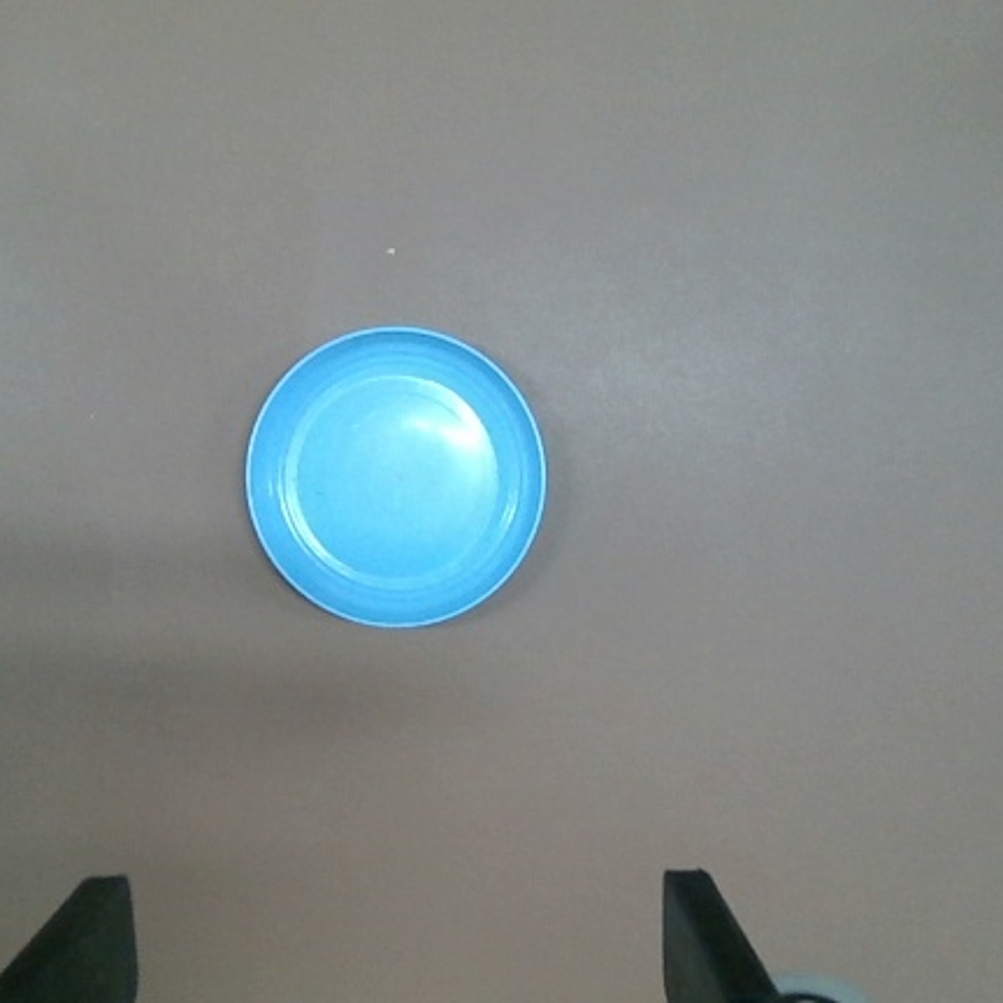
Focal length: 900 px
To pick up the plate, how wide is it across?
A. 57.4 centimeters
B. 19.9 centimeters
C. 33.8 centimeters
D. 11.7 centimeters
B
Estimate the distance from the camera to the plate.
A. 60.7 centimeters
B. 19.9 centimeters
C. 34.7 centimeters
A
